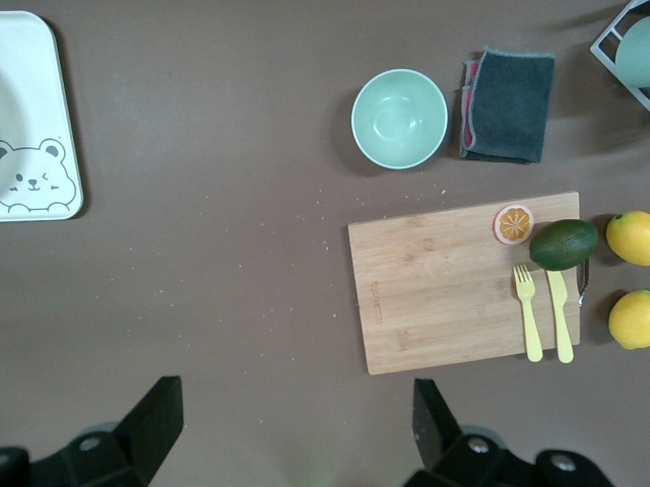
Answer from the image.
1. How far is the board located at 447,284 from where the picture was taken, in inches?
22.7
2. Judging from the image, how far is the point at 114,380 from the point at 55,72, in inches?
18.1
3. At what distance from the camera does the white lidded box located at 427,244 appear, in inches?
Not in the image
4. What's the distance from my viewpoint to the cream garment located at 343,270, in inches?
No cream garment in this image
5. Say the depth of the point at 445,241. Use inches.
22.2
